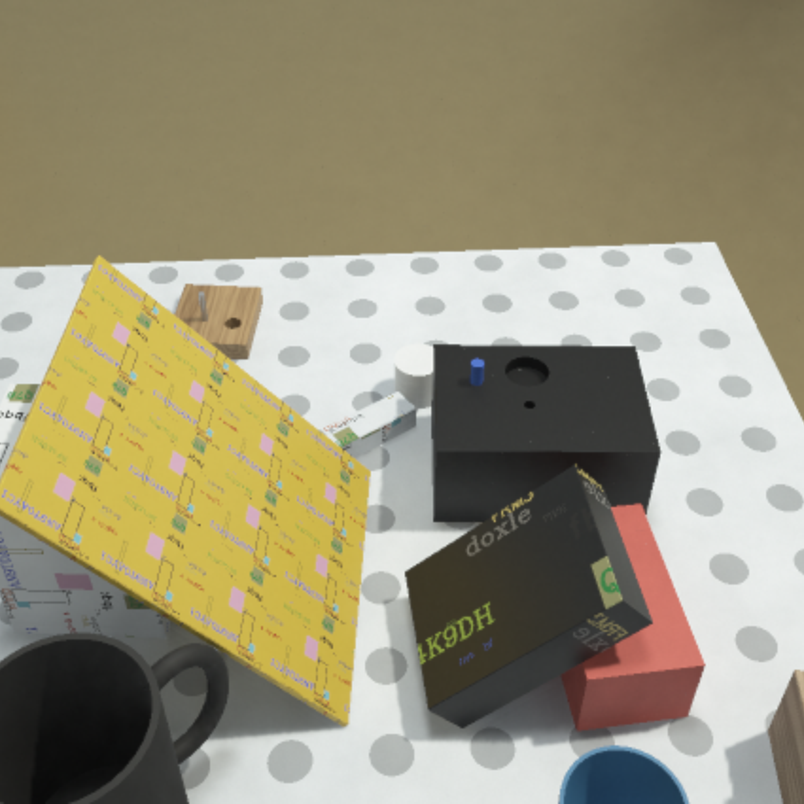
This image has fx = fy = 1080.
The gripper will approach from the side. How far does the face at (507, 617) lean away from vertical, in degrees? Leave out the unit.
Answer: 50
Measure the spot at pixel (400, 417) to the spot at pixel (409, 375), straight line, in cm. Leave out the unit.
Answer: 2.9
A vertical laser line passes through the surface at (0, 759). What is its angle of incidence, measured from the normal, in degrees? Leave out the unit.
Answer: 90
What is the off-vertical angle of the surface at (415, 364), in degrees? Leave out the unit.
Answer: 89
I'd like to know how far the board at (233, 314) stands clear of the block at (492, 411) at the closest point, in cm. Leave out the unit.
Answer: 13.5
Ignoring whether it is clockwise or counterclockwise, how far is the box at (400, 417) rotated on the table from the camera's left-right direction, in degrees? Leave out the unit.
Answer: 36
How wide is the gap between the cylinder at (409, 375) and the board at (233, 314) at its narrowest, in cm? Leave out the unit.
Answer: 10.5
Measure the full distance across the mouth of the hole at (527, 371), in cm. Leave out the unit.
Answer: 2.6
